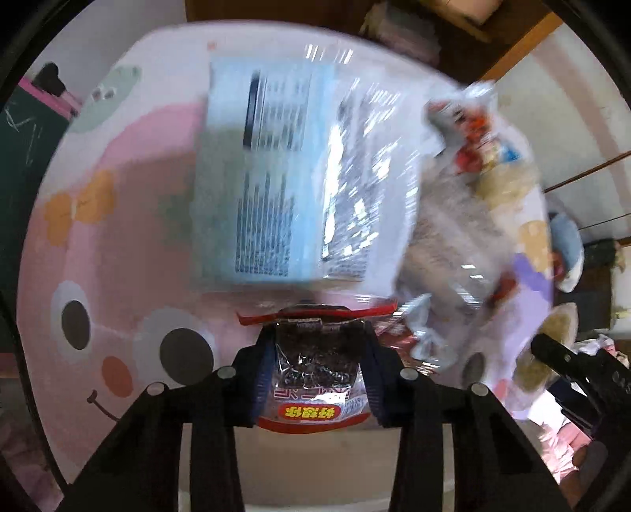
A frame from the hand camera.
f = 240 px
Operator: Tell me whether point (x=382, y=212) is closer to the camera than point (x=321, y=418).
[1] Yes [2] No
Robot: 2
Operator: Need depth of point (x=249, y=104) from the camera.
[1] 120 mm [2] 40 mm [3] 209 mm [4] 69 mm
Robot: 1
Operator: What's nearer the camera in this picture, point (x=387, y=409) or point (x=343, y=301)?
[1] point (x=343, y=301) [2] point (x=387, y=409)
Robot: 2
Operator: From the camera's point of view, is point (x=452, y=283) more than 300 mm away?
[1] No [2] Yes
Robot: 1
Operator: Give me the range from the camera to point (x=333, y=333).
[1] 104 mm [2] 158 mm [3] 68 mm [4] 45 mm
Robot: 1
